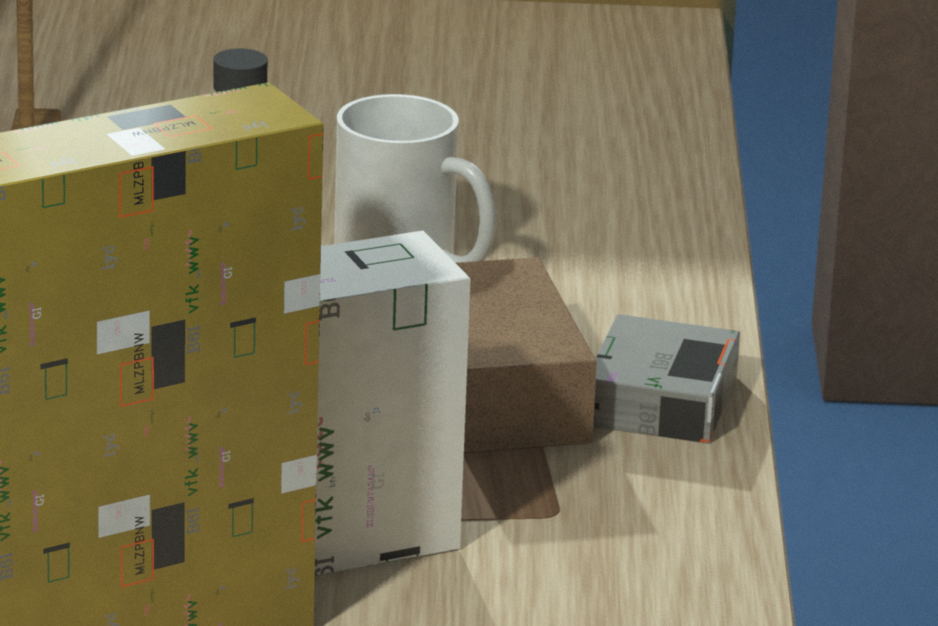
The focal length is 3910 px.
farther from camera (the point at (x=30, y=22) vs the point at (x=397, y=583)): The point at (x=30, y=22)
the box near (x=664, y=377) camera depth: 2.28 m
the mug near (x=404, y=174)-the point at (x=766, y=358) closer to camera: The mug near (x=404, y=174)
straight-line distance the mug near (x=404, y=174) to the box near (x=664, y=377): 0.22 m
camera-to-point at (x=643, y=183) distance: 2.60 m
camera depth of the point at (x=700, y=344): 2.32 m
the point at (x=5, y=555) camera depth: 1.94 m
